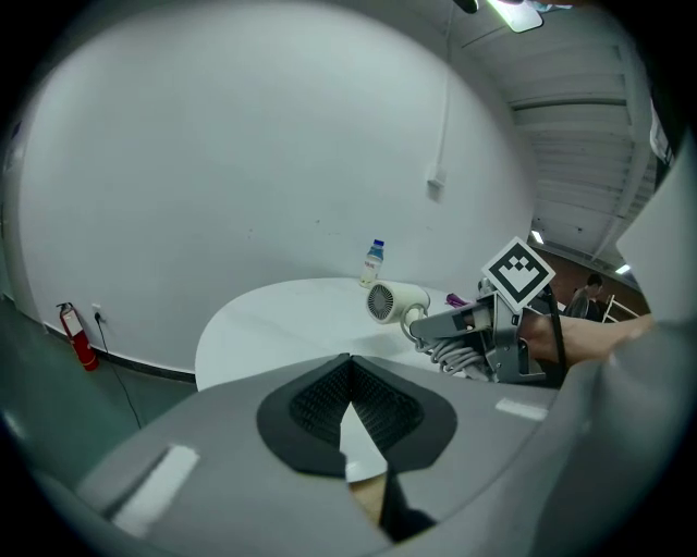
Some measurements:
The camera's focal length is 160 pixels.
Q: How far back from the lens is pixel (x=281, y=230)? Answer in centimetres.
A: 59.1
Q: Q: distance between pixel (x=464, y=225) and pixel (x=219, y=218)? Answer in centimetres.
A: 132.4
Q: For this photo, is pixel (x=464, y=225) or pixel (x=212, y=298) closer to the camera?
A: pixel (x=212, y=298)
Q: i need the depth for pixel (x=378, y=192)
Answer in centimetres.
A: 66.7
